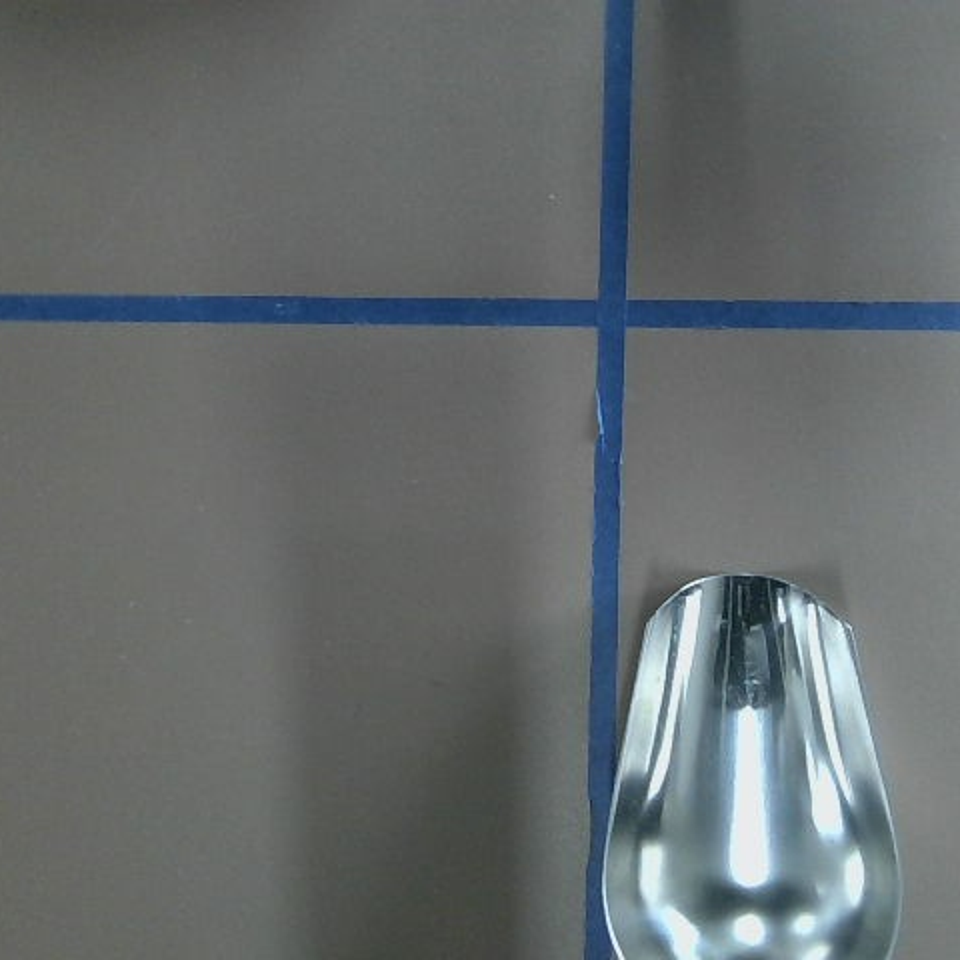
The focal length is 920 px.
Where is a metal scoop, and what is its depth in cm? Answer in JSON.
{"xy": [749, 791], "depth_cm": 31.4}
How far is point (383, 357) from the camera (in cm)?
34.0
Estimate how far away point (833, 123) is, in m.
0.326
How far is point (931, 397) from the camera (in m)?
0.329
